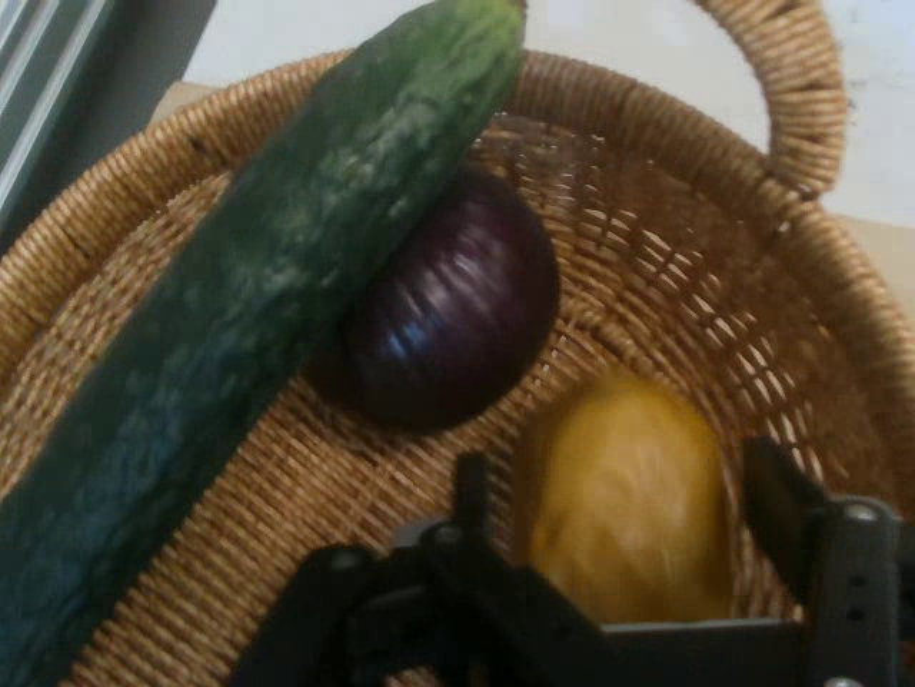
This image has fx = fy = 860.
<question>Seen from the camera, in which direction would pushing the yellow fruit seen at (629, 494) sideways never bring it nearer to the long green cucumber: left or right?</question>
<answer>right</answer>
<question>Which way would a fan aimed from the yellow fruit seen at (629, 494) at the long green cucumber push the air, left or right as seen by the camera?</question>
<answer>left</answer>
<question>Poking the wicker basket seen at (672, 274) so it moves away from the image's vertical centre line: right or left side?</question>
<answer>left</answer>
